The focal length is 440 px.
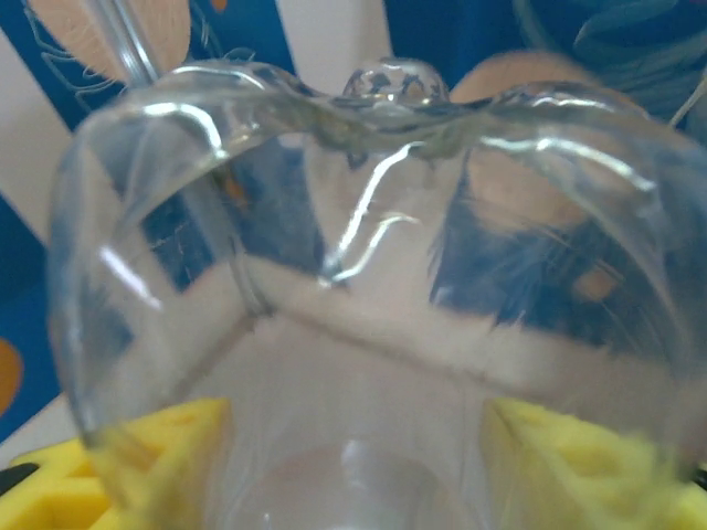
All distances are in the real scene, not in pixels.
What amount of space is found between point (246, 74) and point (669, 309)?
9.66 inches

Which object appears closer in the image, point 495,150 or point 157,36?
point 495,150

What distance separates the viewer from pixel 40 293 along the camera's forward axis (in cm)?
56.4

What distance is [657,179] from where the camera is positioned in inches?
8.48

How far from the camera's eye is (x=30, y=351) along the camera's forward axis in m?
0.57

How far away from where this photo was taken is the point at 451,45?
0.37 metres

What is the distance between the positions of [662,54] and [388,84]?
19.9cm

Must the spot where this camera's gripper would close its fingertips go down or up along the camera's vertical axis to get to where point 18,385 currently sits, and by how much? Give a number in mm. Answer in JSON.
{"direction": "down", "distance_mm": 126}

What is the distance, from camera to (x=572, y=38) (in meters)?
0.31

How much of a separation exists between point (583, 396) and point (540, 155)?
126 millimetres

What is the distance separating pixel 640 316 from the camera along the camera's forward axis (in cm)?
21.5

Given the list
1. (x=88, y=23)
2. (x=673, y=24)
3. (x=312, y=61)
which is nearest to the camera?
(x=673, y=24)

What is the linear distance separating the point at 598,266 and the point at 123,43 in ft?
2.06

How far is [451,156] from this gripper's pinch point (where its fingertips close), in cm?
17.7

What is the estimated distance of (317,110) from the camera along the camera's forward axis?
0.23 meters

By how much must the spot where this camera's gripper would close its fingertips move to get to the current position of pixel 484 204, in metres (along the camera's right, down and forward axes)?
(0.072, -0.067, 0.146)

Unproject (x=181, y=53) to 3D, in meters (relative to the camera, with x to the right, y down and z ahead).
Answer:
(-0.223, -0.278, 0.566)

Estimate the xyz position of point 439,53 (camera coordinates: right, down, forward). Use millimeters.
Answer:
(77, -185, 378)

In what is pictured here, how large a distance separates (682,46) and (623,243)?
0.16 m

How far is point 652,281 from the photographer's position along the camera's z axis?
215 mm

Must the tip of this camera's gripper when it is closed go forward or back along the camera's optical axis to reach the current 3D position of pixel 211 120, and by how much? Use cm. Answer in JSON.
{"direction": "forward", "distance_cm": 13.1}

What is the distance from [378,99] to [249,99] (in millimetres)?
69

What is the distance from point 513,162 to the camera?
0.770 feet

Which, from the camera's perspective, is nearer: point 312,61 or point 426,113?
point 426,113

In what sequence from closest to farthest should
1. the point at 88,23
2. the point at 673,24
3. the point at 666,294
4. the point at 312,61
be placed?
the point at 666,294
the point at 673,24
the point at 312,61
the point at 88,23

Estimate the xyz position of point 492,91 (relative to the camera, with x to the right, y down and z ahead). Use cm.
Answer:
(11.8, -14.6, 36.3)

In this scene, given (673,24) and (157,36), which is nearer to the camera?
(673,24)
